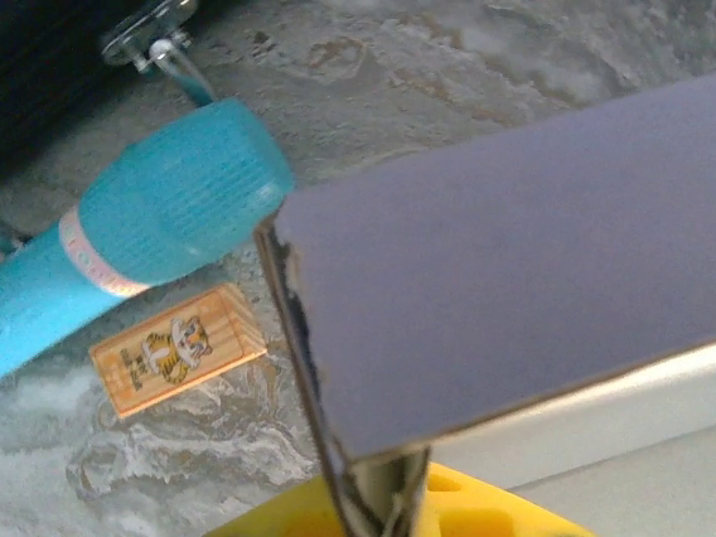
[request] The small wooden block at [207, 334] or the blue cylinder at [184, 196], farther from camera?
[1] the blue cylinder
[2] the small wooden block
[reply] 2
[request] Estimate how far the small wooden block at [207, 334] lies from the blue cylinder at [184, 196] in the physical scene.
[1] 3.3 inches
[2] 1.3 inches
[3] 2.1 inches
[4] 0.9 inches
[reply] 3
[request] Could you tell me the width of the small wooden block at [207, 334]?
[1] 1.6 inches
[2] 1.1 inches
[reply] 2
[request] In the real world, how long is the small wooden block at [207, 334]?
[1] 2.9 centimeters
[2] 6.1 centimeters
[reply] 2
